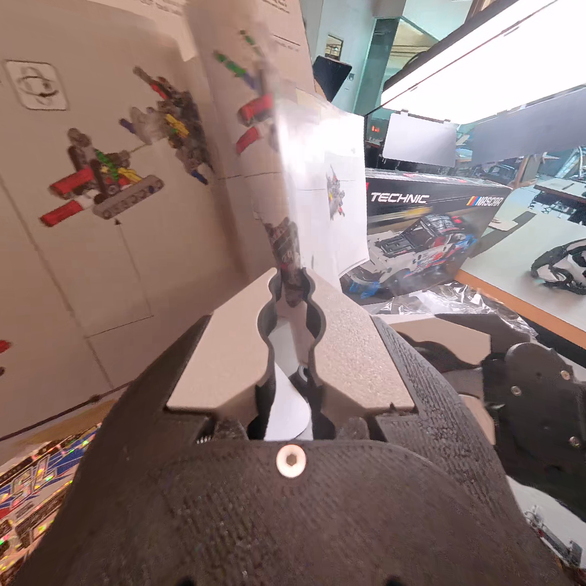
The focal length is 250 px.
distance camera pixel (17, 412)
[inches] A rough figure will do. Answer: Pixel (17, 412) sits about 5 inches away.
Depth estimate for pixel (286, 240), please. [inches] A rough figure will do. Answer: Looks like 5 inches.
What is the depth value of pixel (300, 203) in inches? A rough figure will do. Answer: That's 6 inches.
